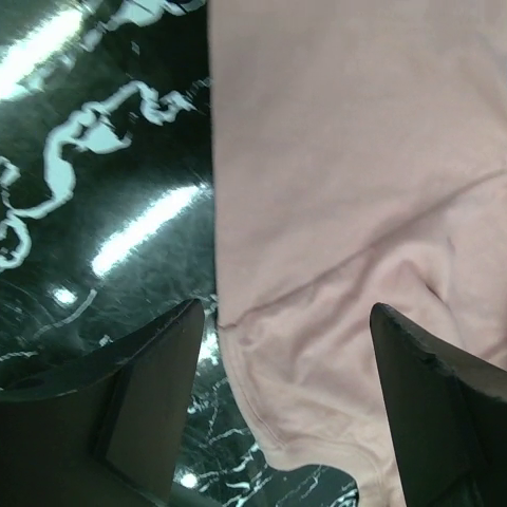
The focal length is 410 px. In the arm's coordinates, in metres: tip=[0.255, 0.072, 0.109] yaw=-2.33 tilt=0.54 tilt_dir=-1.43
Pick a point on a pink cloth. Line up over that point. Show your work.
Pink cloth: pixel (373, 184)
Going straight down, the gripper lands at: (229, 219)
Offset right in the image: about 0.090 m
Offset up in the image: about 0.012 m
Image right, in the arm's axes = (cos(yaw), sin(yaw)) = (cos(-2.33), sin(-2.33)) = (-0.688, -0.725)
Image up, in the arm's axes = (-sin(yaw), cos(yaw)) = (0.725, -0.688)
Move = offset right * image right + offset up * image up = 0.090 * (-0.688, -0.725) + 0.012 * (0.725, -0.688) = (-0.053, -0.074) m
New position = tip + move = (0.255, 0.072) + (-0.053, -0.074) = (0.202, -0.002) m
Distance to move = sqrt((-0.053)^2 + (-0.074)^2) = 0.091 m
Lined up to begin with (within 0.02 m)? 0.091 >= 0.02, so no
